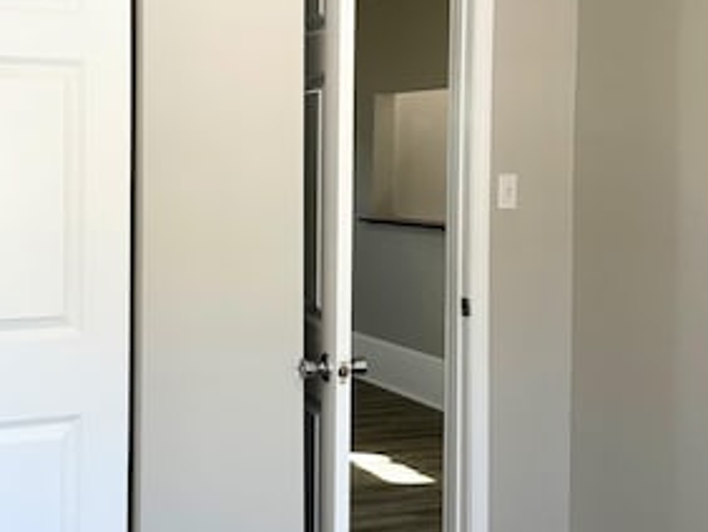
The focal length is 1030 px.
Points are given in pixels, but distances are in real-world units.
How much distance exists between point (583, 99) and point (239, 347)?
5.62 ft

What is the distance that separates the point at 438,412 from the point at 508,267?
2.81 meters

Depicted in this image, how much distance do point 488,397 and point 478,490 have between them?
0.31 metres

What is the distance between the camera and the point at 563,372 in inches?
143

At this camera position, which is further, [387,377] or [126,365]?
[387,377]

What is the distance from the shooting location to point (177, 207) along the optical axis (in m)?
2.32

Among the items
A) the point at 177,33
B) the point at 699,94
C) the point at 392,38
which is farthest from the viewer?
the point at 392,38

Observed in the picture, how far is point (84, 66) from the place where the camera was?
224 centimetres

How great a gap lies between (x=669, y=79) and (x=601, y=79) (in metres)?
0.28

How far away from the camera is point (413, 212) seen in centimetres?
689

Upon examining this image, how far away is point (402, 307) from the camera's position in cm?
673

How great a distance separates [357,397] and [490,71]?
11.4 feet

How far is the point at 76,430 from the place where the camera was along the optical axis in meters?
2.32

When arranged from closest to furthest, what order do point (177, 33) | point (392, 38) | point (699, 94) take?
point (177, 33), point (699, 94), point (392, 38)

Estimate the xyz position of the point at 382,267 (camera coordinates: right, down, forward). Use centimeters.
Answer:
(18, 0, 695)

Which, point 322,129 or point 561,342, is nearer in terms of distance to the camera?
point 322,129

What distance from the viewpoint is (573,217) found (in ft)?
11.8

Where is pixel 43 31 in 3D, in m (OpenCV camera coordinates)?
(-0.68, -0.52, 2.19)

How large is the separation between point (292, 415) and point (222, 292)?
35cm

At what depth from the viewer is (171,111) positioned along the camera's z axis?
7.51 feet

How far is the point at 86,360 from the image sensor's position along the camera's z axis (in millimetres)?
2310

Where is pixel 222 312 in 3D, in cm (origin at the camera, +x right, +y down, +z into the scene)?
(-31, 11, 239)
